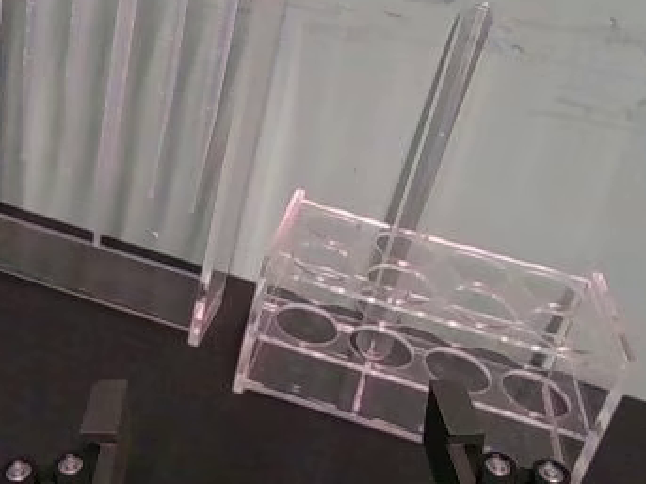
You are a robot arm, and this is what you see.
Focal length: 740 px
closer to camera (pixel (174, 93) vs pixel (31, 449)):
pixel (31, 449)
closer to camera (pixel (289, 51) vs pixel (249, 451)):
pixel (249, 451)
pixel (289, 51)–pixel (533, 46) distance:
11.7 centimetres
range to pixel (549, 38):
34.8 centimetres
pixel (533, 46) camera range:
35.1 centimetres
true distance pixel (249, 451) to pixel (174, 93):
18.9 centimetres
